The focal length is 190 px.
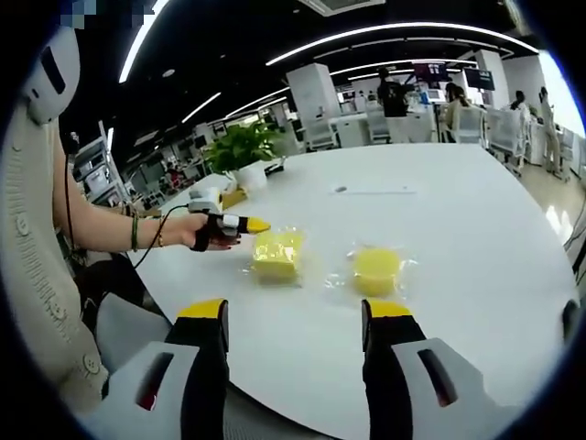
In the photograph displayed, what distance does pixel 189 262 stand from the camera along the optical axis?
1.718ft

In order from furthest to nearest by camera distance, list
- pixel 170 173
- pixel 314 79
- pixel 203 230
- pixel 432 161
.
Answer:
1. pixel 170 173
2. pixel 314 79
3. pixel 432 161
4. pixel 203 230

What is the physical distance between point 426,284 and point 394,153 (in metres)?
0.75

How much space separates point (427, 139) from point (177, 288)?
10.977 ft

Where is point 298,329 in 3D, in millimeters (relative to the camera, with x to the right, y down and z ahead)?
(7, 174, 261)

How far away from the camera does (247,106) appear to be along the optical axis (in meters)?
4.96

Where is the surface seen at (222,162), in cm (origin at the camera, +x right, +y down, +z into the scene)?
(-32.9, -24.7, 82.2)

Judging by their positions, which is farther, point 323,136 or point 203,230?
point 323,136

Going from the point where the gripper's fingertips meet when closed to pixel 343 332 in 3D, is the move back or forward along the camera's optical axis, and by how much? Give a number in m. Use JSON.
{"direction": "forward", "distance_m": 0.108}

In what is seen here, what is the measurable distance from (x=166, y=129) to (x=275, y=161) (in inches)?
224.06

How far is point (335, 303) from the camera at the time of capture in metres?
0.28

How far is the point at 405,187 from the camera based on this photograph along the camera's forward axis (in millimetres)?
517

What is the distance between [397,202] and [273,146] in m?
0.62

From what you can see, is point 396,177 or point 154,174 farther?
point 154,174

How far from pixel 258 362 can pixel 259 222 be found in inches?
10.44

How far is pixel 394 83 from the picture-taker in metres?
1.92

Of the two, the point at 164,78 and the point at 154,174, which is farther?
the point at 154,174

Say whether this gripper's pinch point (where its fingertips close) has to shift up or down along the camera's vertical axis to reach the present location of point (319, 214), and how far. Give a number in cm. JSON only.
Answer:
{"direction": "up", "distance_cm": 6.0}

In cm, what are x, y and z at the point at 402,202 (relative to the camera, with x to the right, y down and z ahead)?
(28.7, -3.8, 45.8)

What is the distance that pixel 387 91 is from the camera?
6.614ft

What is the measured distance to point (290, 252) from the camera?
360 millimetres

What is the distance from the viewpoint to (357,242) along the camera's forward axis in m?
0.39

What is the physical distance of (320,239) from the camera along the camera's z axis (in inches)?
17.32

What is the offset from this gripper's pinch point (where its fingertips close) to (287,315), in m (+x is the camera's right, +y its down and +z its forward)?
(-0.024, 0.109, 0.163)

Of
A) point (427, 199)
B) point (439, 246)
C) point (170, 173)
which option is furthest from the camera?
point (170, 173)

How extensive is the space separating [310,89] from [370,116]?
3004 mm

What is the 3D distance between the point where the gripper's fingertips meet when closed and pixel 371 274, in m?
0.18
